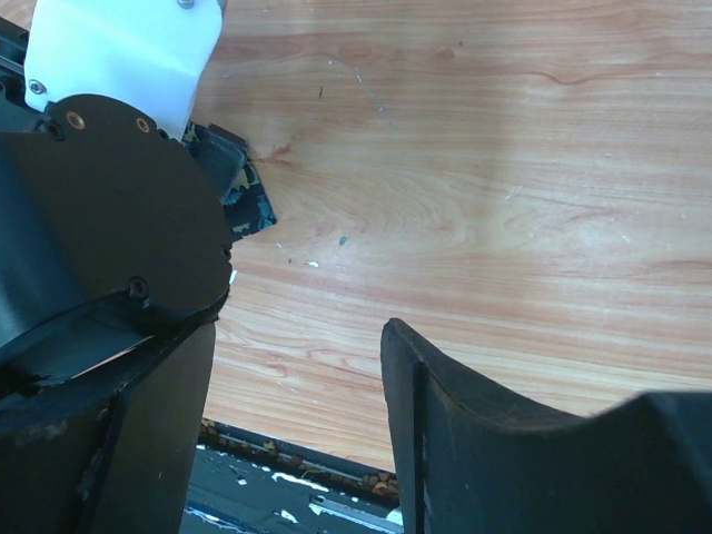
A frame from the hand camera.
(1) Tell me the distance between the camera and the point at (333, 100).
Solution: Close to 27.5 centimeters.
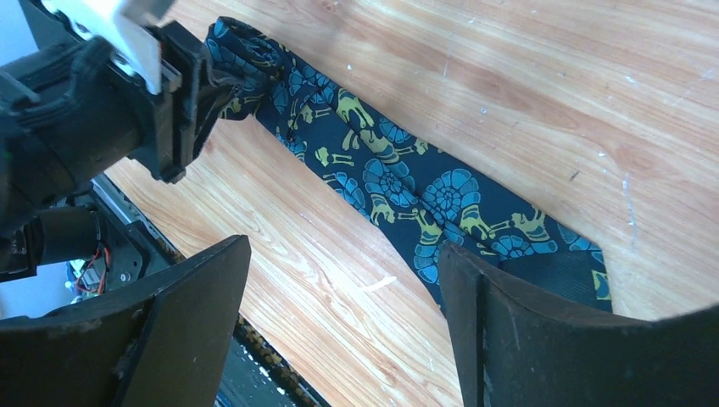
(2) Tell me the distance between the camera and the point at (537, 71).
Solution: Close to 21.0 centimeters.
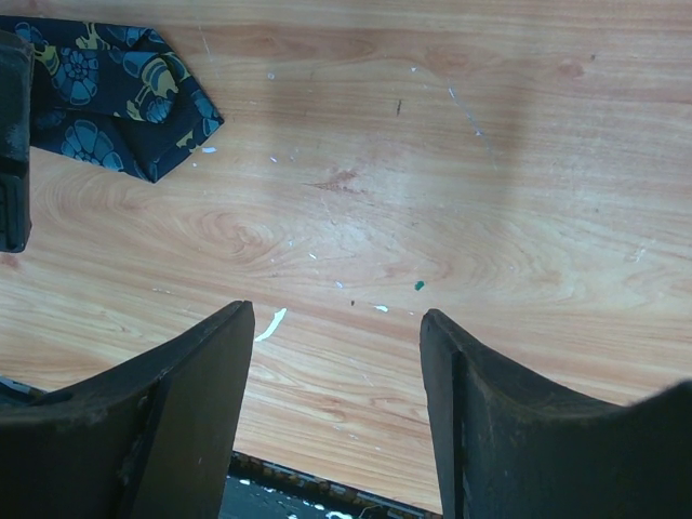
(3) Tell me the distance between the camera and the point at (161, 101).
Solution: Close to 23.4 centimeters.
